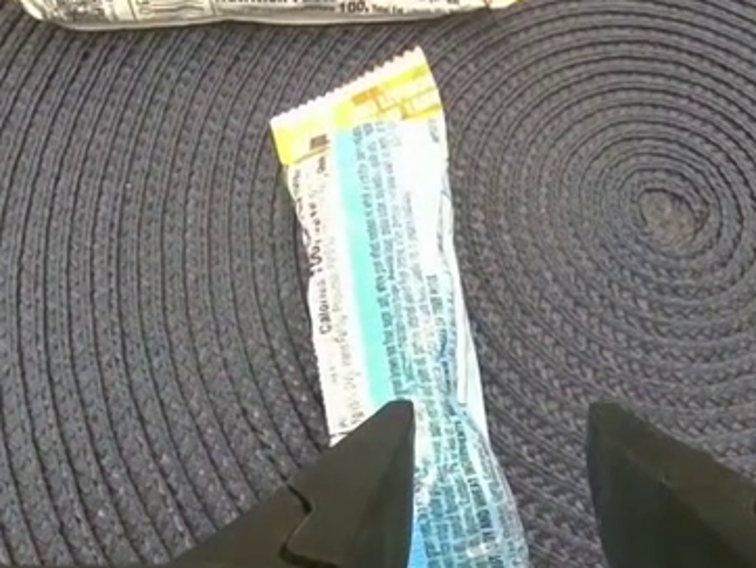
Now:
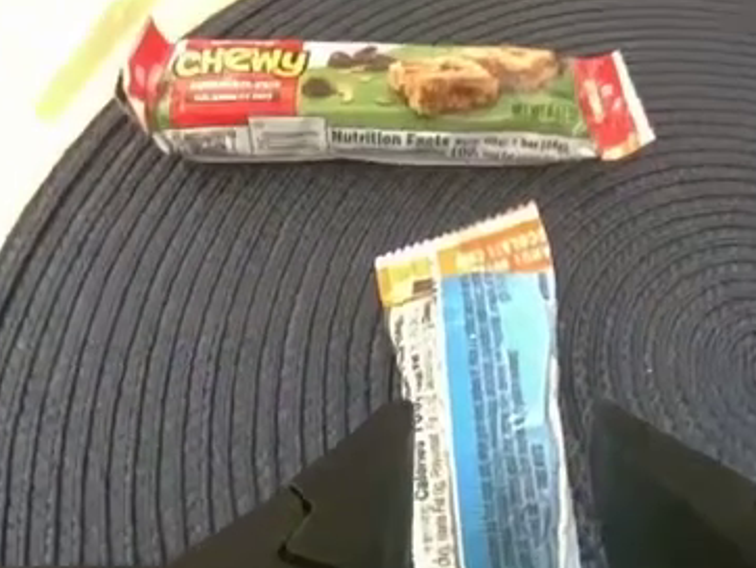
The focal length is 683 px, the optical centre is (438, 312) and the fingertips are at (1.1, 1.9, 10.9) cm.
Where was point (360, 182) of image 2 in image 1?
[250, 44]
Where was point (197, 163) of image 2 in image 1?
[76, 32]
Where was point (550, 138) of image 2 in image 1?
out of view
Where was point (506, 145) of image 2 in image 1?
out of view
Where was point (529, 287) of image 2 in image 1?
[420, 131]
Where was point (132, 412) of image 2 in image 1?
[37, 284]
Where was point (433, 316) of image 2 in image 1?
[328, 166]
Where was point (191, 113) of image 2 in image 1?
out of view
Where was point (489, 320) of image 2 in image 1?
[382, 165]
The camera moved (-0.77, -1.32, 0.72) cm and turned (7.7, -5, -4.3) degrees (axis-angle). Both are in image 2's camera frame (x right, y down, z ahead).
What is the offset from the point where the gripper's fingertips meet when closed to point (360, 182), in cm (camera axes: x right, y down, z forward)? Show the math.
In image 1: (250, 44)
Lens distortion: small
With the camera's turn undone = (250, 44) rotated by (-7.7, 5, 4.3) degrees = (335, 139)
Parallax in y = 139 - 182 = -43 px
Pixels from centre = 139 - 312 = -173 px
Depth = (focal length * move down - pixels from centre * move ahead) / parallax = (683 * (-1.32) - (-173) * 0.72) / (-43) = (-901.56 - (-124.56)) / (-43) = -777 / (-43) = 18.1 cm
Right of the camera = (x - centre x) * depth / focal length = (360 - 438) * 18.1 / 683 = -2.1 cm
Down from the camera = (y - centre y) * depth / focal length = (182 - 312) * 18.1 / 683 = -3.4 cm
From the fingertips = (right, down, depth) - fingertips = (-2.1, -3.4, 18.1) - (1.1, 1.9, 10.9) = (-3.2, -5.3, 7.2) cm
Between the fingers? no
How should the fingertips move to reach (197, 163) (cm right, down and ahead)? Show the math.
In image 1: (76, 32)
Lens distortion: small
With the camera's turn undone = (76, 32) rotated by (-7.7, 5, 4.3) degrees = (180, 121)
Parallax in y = 121 - 163 = -42 px
Pixels from centre = 121 - 312 = -191 px
Depth = (focal length * move down - pixels from centre * move ahead) / parallax = (683 * (-1.32) - (-191) * 0.72) / (-42) = (-901.56 - (-137.52)) / (-42) = -764.04 / (-42) = 18.2 cm
Right of the camera = (x - centre x) * depth / focal length = (197 - 438) * 18.2 / 683 = -6.4 cm
Down from the camera = (y - centre y) * depth / focal length = (163 - 312) * 18.2 / 683 = -4.0 cm
From the fingertips = (right, down, depth) - fingertips = (-6.4, -4.0, 18.2) - (1.1, 1.9, 10.9) = (-7.5, -5.9, 7.3) cm
Between the fingers? no
